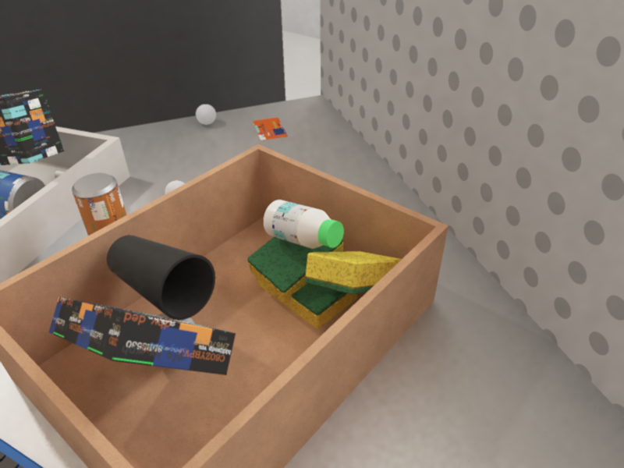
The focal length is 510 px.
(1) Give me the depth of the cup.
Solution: 50.5 centimetres
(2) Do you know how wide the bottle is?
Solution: 4.4 centimetres
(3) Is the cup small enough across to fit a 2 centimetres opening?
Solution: no
